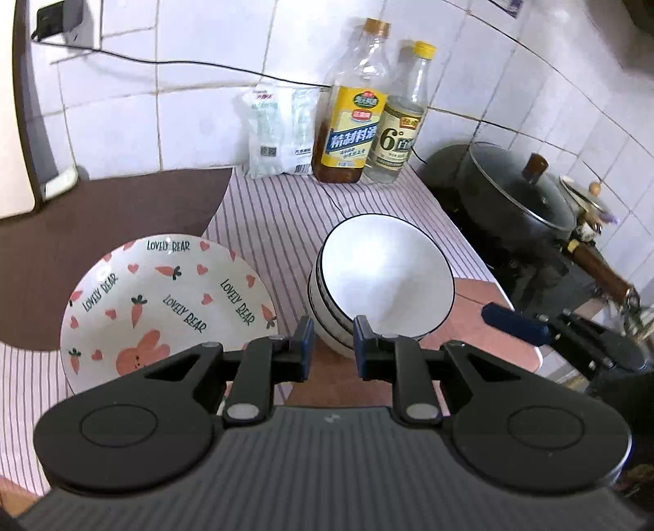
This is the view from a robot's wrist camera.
### Depth reading at the spot at pixel column 457, row 284?
1. 390 mm
2. 685 mm
3. 222 mm
4. 1203 mm
1. 390 mm

### The striped cloth @ column 278, row 217 or the plates @ column 164, row 302, which one's closer?
1. the striped cloth
2. the plates
2. the plates

### For this image, is the camera closer to the spot at pixel column 282, row 112 or not, when compared with the spot at pixel column 578, row 148?
1. No
2. Yes
2. Yes

